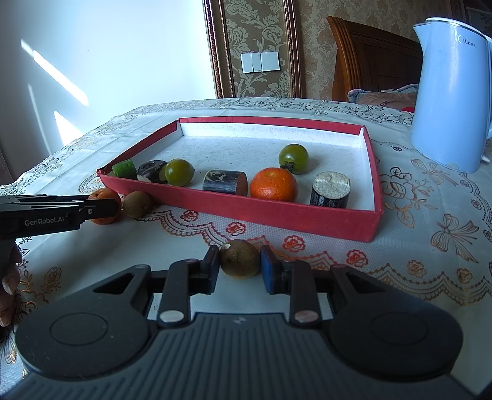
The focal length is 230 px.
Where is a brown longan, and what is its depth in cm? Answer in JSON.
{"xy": [240, 258], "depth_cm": 12.8}
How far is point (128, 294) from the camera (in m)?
0.062
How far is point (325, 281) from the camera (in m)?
0.082
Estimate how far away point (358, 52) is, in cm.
91.2
